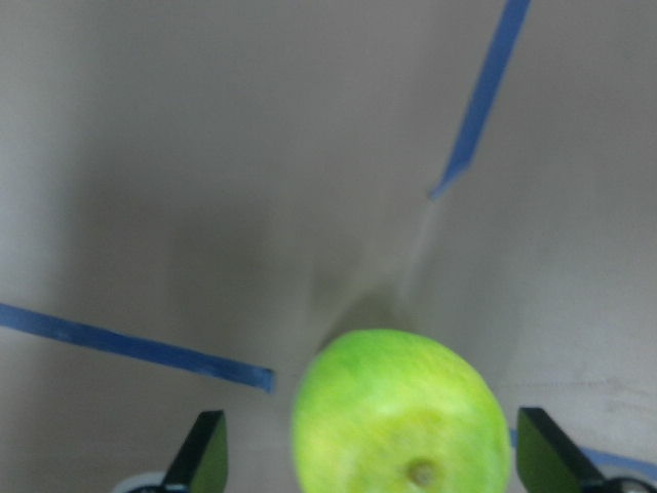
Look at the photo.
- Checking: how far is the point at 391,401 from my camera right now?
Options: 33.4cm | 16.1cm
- 16.1cm
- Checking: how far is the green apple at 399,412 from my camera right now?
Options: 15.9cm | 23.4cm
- 15.9cm
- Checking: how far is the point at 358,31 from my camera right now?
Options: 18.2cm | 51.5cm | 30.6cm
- 18.2cm
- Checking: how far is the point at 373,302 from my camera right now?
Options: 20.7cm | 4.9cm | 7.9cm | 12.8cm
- 20.7cm
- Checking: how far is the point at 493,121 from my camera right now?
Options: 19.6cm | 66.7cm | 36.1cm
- 19.6cm
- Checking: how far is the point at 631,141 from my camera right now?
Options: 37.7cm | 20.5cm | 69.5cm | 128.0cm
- 20.5cm
